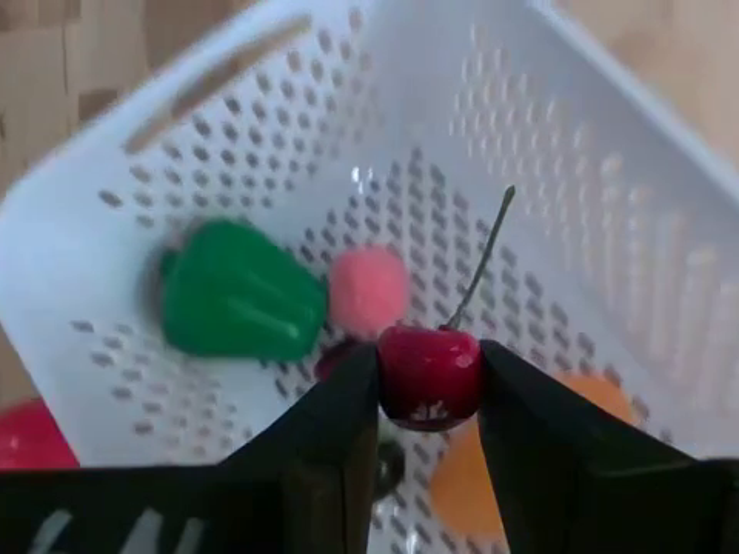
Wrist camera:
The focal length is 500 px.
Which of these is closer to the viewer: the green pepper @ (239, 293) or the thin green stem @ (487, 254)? green pepper
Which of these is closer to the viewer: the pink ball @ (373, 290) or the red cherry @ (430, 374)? red cherry
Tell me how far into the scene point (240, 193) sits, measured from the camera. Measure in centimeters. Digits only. 17.9
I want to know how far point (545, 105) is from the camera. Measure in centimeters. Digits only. 14.0
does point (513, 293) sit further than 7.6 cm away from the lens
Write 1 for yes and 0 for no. 1
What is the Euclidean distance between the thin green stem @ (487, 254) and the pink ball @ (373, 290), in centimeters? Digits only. 4.9
